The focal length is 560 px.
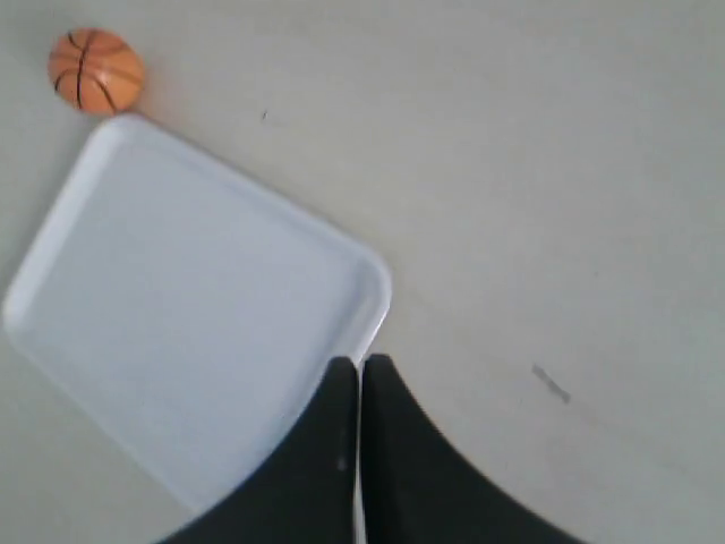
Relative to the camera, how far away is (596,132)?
287 mm

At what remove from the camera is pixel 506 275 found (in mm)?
290

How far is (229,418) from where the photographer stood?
0.33 meters

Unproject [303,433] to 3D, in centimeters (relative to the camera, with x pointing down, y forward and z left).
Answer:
(2.8, 8.5, 0.9)

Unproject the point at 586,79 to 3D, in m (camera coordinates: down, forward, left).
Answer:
(-0.089, 0.294, -0.118)

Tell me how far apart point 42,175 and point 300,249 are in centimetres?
23.0

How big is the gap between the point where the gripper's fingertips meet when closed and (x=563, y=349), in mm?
185

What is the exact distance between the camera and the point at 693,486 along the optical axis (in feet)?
0.81

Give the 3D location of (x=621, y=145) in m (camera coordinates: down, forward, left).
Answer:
(-0.052, 0.282, -0.130)

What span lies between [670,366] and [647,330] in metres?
0.02

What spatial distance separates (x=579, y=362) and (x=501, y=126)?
0.13 metres

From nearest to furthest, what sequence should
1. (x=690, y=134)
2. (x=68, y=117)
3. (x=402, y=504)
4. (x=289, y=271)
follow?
(x=402, y=504)
(x=690, y=134)
(x=289, y=271)
(x=68, y=117)

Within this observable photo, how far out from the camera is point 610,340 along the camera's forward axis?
269mm

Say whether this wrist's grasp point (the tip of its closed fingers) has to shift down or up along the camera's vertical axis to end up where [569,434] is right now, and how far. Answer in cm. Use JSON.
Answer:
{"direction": "down", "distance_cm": 5.6}

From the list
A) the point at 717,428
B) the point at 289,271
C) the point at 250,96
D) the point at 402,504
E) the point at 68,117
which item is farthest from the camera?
the point at 68,117

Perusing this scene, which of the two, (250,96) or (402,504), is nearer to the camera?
(402,504)

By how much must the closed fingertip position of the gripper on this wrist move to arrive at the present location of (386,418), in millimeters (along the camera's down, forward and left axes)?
(-5, -30, -5)

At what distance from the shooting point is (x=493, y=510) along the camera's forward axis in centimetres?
6.6

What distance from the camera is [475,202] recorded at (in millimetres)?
303

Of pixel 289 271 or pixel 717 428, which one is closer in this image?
pixel 717 428

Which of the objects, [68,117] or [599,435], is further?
[68,117]

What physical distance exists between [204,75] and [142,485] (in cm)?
26.9

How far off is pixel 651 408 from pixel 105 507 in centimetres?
32.3

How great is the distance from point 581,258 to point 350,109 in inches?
6.26

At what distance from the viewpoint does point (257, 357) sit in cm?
33.3

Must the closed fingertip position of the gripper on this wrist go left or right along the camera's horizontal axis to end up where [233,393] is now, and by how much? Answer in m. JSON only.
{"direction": "left", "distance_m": 0.075}

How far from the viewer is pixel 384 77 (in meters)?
0.34
